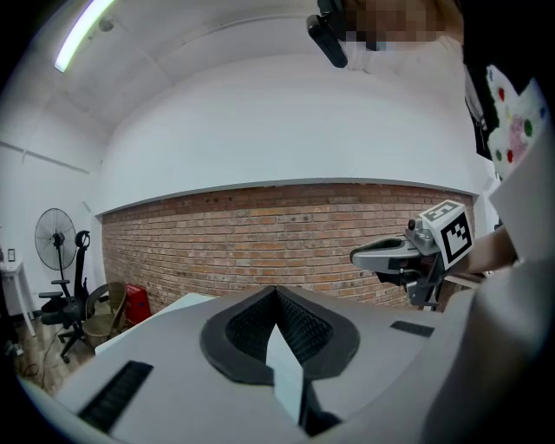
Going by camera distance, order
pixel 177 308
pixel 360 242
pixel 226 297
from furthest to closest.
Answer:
pixel 360 242
pixel 177 308
pixel 226 297

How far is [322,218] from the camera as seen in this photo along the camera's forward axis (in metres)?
0.858

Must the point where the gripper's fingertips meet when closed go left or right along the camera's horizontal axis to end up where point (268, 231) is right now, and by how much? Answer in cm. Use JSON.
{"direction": "left", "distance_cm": 5.3}

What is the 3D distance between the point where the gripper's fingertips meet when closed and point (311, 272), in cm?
82.1

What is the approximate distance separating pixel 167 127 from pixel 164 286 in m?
1.580

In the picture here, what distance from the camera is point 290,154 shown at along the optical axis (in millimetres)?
765

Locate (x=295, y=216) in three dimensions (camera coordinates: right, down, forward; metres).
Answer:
(0.138, -0.045, 0.879)

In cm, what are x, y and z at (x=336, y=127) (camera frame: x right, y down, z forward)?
(43.4, -67.3, 74.3)

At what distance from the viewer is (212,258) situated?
0.918m

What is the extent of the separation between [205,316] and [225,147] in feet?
3.293

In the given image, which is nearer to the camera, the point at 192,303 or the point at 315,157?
the point at 192,303

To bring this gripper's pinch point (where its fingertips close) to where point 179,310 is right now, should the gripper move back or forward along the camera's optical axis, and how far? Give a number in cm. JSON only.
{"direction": "back", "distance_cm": 5.1}

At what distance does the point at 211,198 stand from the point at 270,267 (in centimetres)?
69.6

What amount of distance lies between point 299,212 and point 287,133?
0.547 m

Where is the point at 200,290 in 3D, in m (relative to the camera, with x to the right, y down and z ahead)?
(-0.604, 0.556, 0.910)

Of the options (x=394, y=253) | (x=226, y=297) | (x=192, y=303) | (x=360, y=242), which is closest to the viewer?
(x=226, y=297)

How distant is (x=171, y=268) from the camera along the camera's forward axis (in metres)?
0.954

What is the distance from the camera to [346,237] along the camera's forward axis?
831 millimetres

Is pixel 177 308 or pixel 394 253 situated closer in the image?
pixel 394 253

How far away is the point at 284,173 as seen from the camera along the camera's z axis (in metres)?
0.762

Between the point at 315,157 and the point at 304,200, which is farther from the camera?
the point at 304,200

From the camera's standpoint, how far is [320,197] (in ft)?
2.848

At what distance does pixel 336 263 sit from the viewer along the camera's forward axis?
2.710 ft

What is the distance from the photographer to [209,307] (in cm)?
6.8

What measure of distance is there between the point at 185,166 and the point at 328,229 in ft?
3.795

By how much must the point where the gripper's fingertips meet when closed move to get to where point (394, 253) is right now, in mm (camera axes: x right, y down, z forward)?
(191, -2, 60)

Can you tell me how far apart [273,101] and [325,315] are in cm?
124.2
